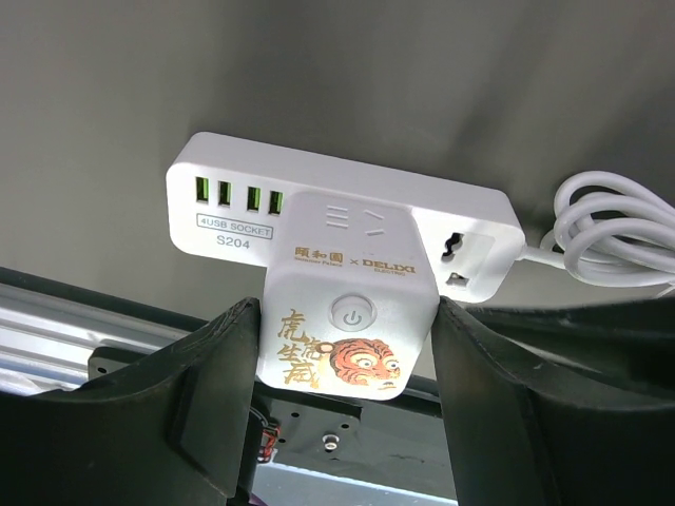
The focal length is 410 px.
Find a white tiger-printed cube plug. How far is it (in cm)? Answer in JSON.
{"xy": [350, 299], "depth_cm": 13.0}
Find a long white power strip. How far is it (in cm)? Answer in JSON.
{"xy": [228, 183], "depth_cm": 17.5}
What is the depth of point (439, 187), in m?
0.19
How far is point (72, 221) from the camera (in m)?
0.23
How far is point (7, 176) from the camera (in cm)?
20.9
